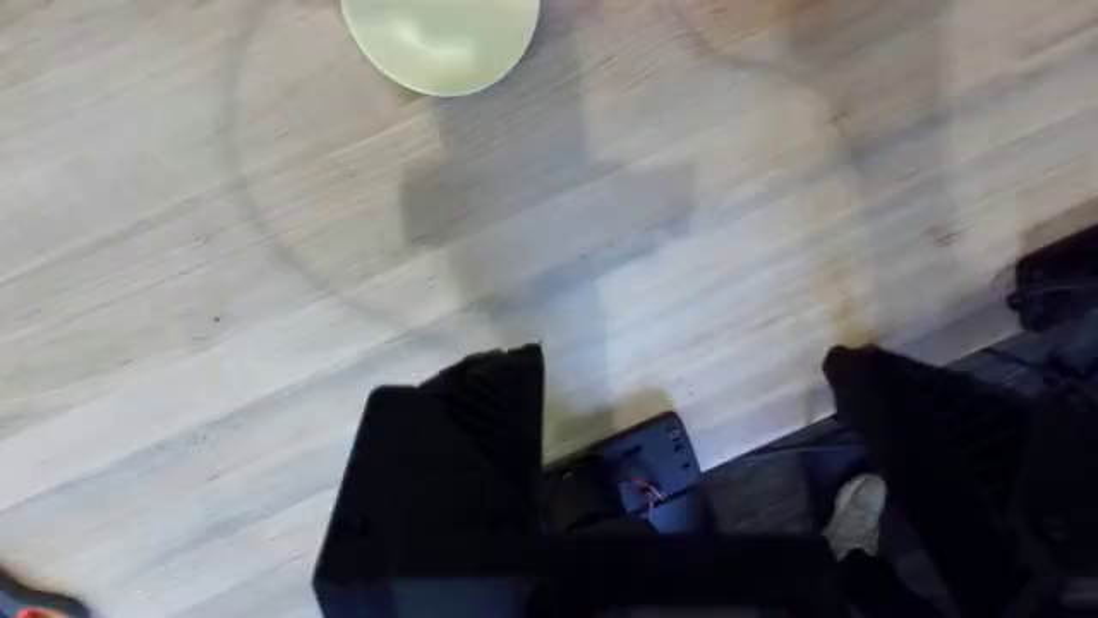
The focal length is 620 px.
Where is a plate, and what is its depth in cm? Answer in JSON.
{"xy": [443, 40], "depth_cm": 37.6}
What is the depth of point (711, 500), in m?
0.534
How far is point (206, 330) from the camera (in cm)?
42.1
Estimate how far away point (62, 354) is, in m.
0.412
